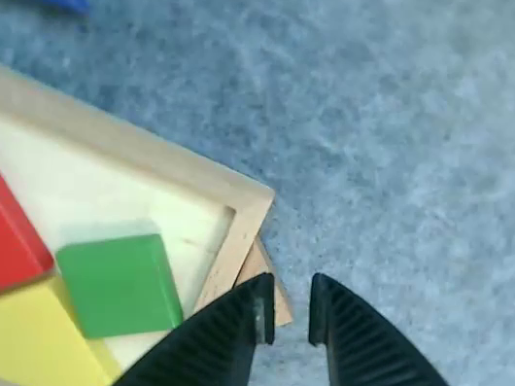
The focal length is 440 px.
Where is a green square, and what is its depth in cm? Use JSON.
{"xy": [120, 282], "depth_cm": 15.2}
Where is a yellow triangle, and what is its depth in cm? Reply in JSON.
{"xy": [33, 345], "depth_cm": 16.1}
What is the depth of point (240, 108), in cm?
14.1
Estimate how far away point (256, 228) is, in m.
0.146
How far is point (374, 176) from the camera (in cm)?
14.8
